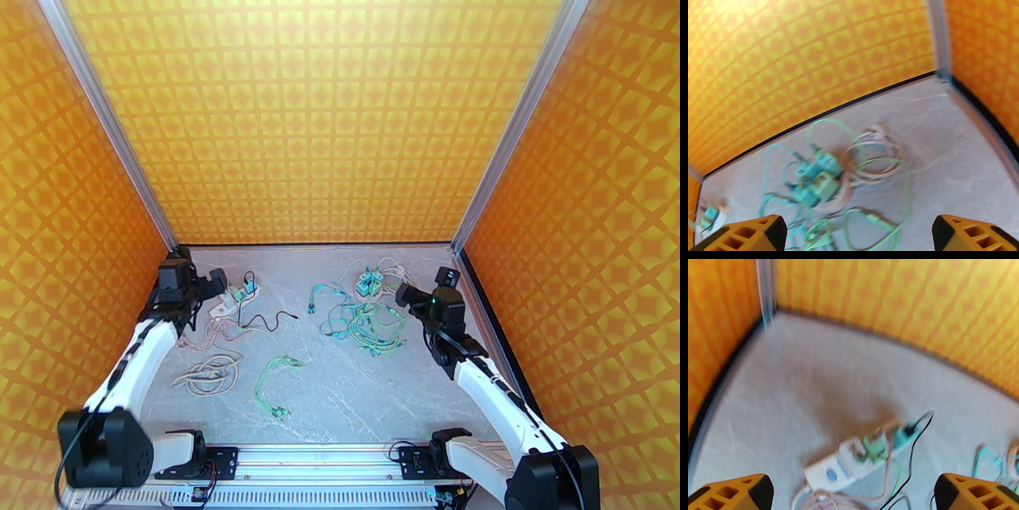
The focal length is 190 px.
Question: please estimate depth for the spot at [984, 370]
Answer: 47.0 centimeters

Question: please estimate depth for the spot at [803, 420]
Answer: 31.3 centimeters

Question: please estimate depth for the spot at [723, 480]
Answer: 22.3 centimeters

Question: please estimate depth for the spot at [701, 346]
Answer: 24.6 centimeters

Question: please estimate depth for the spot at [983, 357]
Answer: 43.4 centimeters

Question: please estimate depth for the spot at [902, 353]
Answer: 44.2 centimeters

